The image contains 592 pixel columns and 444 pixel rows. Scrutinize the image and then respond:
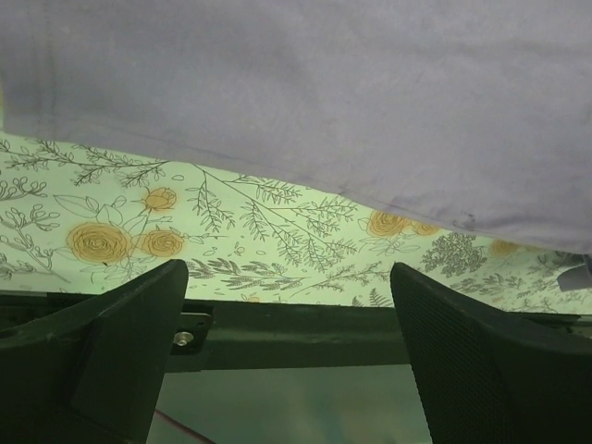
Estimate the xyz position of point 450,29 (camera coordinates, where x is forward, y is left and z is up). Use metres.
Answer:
(0.196, -0.088, 0.107)

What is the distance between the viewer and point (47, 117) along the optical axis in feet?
0.597

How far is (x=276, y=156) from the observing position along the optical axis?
0.747 feet

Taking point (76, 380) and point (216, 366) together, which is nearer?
point (76, 380)

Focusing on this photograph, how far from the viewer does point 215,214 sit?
248 millimetres

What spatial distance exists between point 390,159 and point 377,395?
44.2 cm

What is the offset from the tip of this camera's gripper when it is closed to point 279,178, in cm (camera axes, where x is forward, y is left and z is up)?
(9.0, 0.5, 4.9)

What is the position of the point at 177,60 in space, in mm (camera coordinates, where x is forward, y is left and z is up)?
(178, 55, 81)

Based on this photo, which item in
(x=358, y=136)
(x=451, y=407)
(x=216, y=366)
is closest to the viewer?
(x=451, y=407)

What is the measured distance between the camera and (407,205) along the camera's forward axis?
28.4cm

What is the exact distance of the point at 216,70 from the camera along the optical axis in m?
0.185

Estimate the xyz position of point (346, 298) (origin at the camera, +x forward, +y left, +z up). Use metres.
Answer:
(0.354, -0.056, -0.071)

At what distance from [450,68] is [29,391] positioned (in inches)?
9.37

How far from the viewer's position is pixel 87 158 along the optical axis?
0.662ft

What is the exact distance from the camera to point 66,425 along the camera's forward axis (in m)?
0.073

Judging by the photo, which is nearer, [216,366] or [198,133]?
[198,133]

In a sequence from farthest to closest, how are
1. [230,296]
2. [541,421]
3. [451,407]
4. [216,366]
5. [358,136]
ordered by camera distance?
1. [216,366]
2. [230,296]
3. [358,136]
4. [451,407]
5. [541,421]

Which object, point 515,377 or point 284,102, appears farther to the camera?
point 284,102

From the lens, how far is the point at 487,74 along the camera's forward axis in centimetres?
21.9

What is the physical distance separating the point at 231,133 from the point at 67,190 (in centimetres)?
10.3

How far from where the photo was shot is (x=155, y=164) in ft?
0.699

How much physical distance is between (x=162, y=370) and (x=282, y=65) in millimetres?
155

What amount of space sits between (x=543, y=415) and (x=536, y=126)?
0.257m

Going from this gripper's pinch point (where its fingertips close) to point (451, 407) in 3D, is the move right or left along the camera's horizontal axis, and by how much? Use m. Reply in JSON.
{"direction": "right", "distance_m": 0.043}

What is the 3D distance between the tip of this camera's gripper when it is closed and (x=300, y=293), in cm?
18.9

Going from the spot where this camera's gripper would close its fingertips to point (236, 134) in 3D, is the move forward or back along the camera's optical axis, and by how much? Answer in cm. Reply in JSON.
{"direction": "forward", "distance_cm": 6.2}

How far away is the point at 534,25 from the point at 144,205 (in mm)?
254
